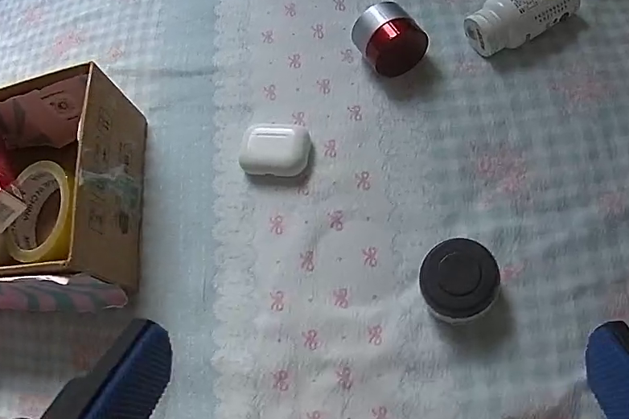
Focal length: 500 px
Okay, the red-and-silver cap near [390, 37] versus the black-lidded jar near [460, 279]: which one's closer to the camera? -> The black-lidded jar is closer.
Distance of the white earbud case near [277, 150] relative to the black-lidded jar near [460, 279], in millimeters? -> Close to 178 millimeters.
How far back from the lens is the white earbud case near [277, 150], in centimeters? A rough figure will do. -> The camera is 39 centimeters from the white earbud case near [277, 150].
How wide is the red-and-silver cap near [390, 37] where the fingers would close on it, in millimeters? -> About 65 millimeters across.
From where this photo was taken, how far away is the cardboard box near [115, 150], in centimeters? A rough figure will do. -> 37 centimeters, roughly.
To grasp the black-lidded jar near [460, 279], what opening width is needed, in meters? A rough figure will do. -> Something like 0.05 meters.
